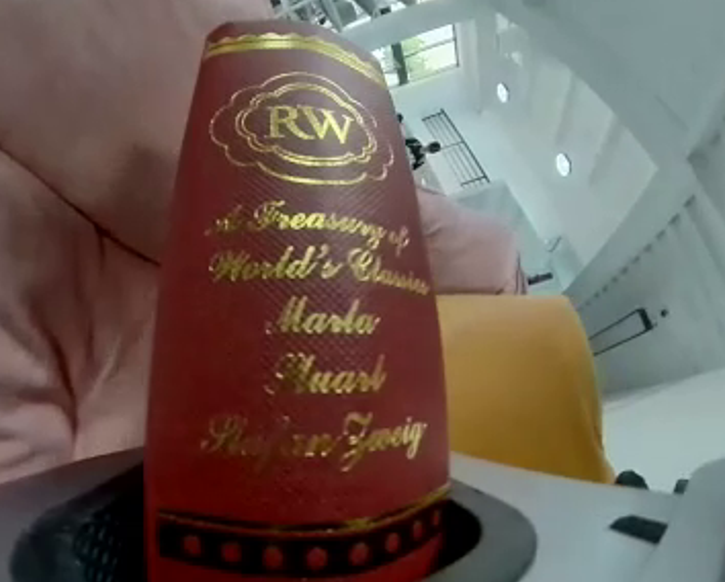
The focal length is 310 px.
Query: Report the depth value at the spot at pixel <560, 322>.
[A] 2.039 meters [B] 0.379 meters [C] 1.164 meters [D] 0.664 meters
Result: B
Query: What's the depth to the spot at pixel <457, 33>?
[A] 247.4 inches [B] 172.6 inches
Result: B
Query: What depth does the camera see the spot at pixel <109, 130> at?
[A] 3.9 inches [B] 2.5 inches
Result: A
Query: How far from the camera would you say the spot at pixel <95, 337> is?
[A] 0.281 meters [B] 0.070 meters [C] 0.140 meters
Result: C
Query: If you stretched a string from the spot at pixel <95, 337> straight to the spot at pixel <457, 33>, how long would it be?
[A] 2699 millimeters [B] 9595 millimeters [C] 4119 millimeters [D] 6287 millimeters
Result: D
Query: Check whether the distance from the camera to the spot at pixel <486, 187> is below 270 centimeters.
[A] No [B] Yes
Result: A
